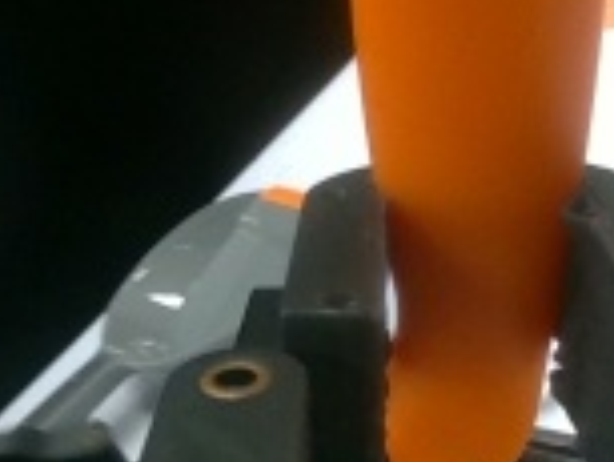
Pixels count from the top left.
Q1. camera distance: pixel (106,90) less than pixel (210,399)?
A1. No.

Q2. Report the point-to-point distance between pixel (66,210) and the dustpan located at (186,275). Answer in inches.
A2. 15.2 in.

Q3. Does the camera see pixel (363,399) at a greater distance than the dustpan located at (186,275)?
A3. No.

Q4. How far off is pixel (66,210) from whoever took this picture, in inches?
A4. 36.8 in.

Q5. What's the camera's distance to pixel (523,62), in inches?
A5. 3.2 in.

Q6. For this photo, is pixel (10,263) or pixel (162,363) closer to the camera?
A6. Pixel (162,363).

Q7. Say how far pixel (523,62) is from pixel (106,90). Answer in inches.
A7. 35.7 in.

